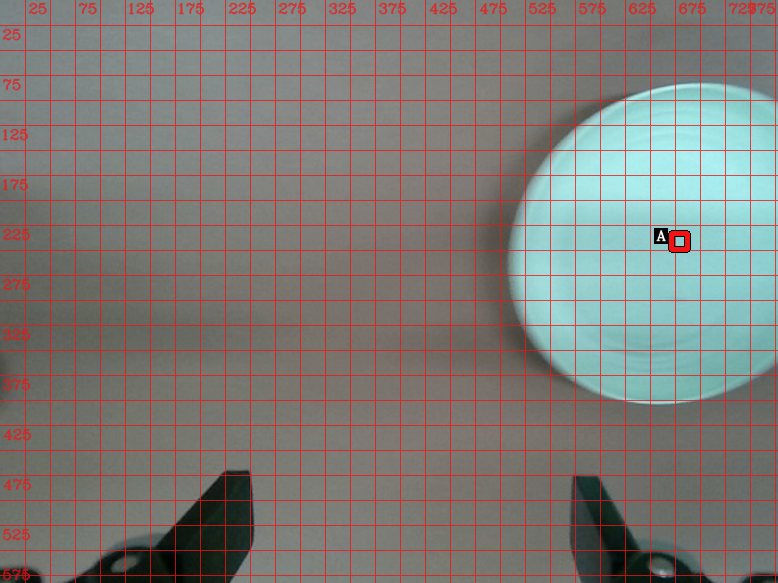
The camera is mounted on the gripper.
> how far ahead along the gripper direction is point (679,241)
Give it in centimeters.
about 23.2 cm
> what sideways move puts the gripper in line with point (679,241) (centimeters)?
17.6 cm right
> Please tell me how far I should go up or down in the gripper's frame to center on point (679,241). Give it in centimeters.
6.6 cm up
